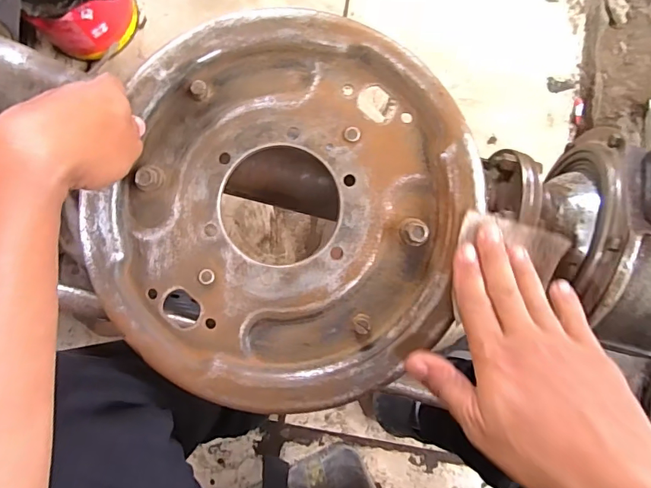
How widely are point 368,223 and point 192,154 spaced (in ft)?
0.485

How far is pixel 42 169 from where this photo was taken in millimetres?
209

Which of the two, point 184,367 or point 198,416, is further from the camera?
point 198,416

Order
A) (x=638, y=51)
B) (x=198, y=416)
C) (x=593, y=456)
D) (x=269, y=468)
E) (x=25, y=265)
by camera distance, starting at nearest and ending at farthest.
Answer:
(x=25, y=265)
(x=593, y=456)
(x=269, y=468)
(x=198, y=416)
(x=638, y=51)

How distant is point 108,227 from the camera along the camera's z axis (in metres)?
0.326

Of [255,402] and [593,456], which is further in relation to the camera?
[255,402]

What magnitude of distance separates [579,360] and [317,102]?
24.4cm

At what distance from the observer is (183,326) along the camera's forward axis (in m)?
0.343

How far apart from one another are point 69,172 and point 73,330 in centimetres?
54.0

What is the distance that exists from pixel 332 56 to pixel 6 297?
27.1cm

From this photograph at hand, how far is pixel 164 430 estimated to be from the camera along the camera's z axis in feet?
1.028

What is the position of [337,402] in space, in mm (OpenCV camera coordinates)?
(7, 115, 340)

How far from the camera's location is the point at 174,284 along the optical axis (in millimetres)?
340

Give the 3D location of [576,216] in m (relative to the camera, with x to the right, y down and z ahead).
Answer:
(0.204, -0.024, 0.389)

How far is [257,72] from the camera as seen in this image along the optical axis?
346mm

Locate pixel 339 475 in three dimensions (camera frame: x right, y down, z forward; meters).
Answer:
(0.015, 0.293, 0.599)

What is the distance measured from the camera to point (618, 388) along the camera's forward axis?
0.273m

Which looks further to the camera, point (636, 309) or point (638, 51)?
point (638, 51)

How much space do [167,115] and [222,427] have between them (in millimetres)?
364

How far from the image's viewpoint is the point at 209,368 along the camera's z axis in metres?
0.333

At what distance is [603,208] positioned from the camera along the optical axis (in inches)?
14.54

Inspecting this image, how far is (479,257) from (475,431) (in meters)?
0.115

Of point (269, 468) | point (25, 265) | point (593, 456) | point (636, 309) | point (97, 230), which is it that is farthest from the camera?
point (269, 468)
